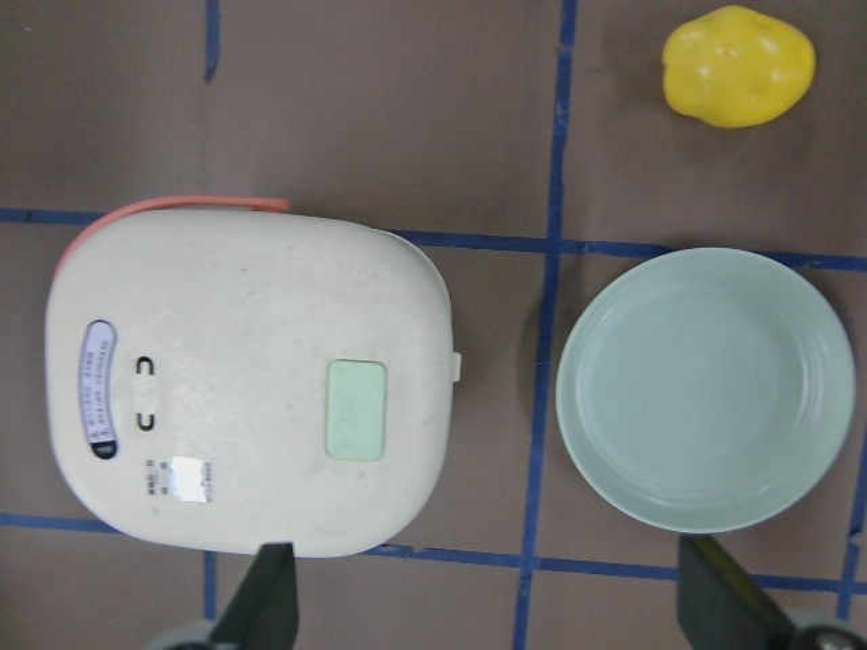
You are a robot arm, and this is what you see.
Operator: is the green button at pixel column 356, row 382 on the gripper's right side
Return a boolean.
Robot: false
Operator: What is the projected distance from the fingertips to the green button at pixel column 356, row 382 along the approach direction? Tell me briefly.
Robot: 117 millimeters.
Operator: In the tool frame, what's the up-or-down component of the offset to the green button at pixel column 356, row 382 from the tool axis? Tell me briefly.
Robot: I'd say 23 millimeters up.
